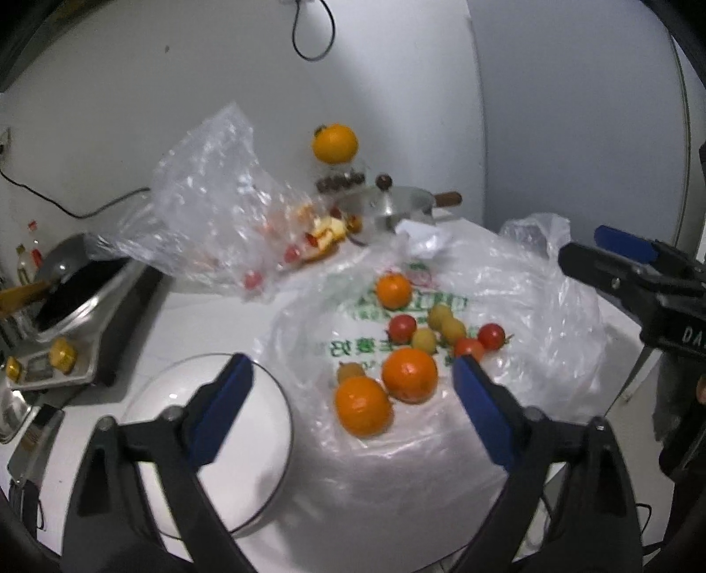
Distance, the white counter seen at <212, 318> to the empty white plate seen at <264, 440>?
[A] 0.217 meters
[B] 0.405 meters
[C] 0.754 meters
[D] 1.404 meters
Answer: [A] 0.217 meters
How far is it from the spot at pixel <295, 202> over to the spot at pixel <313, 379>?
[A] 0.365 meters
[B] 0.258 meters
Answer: [A] 0.365 meters
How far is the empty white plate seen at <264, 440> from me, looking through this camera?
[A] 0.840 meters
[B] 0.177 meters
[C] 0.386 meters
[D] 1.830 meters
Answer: [B] 0.177 meters
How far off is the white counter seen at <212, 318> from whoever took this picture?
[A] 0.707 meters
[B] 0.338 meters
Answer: [B] 0.338 meters
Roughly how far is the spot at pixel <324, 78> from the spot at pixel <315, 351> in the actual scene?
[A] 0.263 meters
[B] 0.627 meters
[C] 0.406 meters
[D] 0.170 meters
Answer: [B] 0.627 meters
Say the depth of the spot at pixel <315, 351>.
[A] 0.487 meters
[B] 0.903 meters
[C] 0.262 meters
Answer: [C] 0.262 meters
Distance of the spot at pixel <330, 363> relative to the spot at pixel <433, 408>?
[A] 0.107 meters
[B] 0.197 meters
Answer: [A] 0.107 meters
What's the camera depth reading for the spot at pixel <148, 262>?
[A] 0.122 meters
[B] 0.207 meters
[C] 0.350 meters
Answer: [C] 0.350 meters
